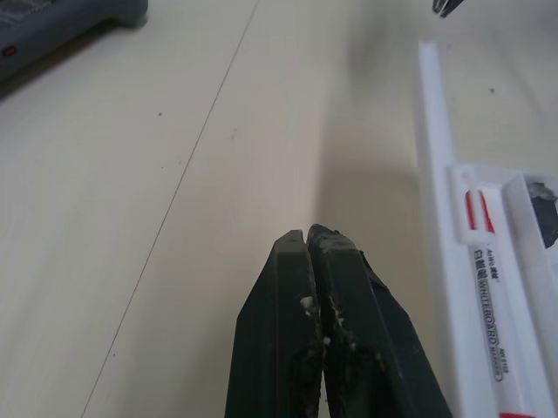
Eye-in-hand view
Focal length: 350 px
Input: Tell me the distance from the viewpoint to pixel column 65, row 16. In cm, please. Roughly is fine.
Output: I'd say 25cm.
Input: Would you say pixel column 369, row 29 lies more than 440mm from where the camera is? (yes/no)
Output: no
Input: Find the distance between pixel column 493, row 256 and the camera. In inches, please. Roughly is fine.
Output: The depth is 7in.
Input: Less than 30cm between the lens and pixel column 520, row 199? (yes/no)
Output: yes
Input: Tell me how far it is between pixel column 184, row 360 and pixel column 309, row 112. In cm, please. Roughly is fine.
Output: Straight line: 18cm.
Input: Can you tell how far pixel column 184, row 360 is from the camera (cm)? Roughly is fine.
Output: Its depth is about 16cm.
